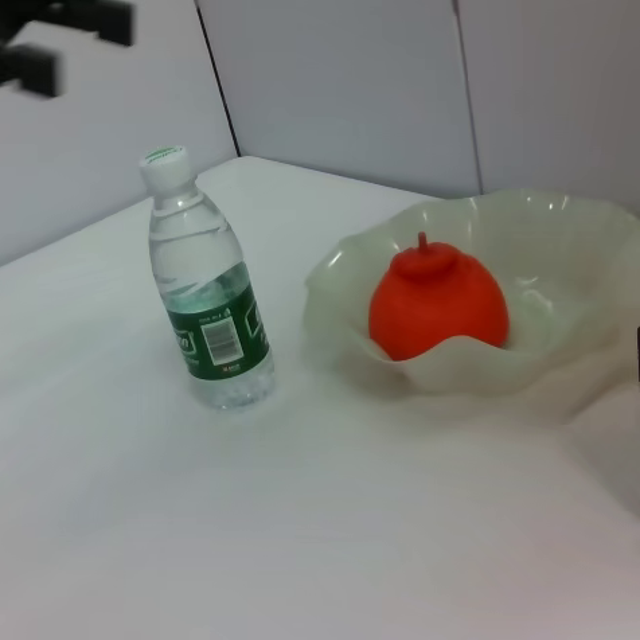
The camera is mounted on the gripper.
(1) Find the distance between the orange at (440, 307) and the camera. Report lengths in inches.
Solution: 20.1 inches.
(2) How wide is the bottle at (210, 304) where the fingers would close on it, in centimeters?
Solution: 5.9 centimeters wide.
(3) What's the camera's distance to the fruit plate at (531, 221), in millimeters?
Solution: Around 582 millimeters.
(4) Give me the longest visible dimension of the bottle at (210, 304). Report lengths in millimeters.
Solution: It's 179 millimeters long.
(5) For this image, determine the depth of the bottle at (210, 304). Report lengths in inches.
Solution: That's 20.3 inches.
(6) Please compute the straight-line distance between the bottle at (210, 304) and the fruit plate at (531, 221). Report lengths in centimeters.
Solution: My estimate is 24.4 centimeters.
